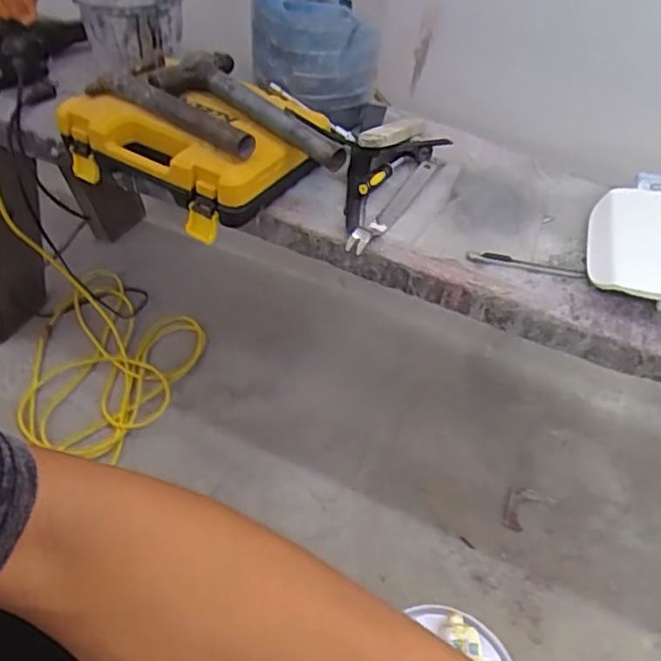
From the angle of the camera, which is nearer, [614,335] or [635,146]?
[614,335]

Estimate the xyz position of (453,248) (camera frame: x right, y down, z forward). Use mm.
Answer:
(130, -87, 675)

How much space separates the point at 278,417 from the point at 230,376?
0.119 metres

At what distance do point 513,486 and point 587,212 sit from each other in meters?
0.437

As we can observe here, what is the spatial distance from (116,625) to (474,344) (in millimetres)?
956

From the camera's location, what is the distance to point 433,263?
66.1 centimetres

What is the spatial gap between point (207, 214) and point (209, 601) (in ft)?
1.556

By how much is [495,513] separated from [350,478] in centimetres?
22.0

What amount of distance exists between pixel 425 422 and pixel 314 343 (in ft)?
0.788

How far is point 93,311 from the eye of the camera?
3.725 feet

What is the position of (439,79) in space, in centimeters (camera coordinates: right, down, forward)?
(18.4, -42.5, 107.8)

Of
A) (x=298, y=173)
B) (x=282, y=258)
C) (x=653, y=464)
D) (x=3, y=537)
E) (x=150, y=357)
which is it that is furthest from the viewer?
(x=282, y=258)

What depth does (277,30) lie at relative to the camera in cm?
72.9

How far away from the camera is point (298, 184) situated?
0.753 m

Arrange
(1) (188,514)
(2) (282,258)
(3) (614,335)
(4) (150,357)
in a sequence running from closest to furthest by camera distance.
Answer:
(1) (188,514) → (3) (614,335) → (4) (150,357) → (2) (282,258)

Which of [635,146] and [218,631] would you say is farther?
[635,146]

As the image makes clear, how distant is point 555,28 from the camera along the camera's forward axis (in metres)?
0.967

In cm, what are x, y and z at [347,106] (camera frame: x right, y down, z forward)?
(2.1, -28.0, 79.8)

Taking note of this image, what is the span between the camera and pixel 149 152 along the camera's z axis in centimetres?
70.3

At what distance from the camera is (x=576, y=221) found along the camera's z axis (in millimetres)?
736

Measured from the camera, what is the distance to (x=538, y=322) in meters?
0.636

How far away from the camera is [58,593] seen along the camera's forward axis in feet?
0.913

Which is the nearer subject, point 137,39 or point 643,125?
point 137,39
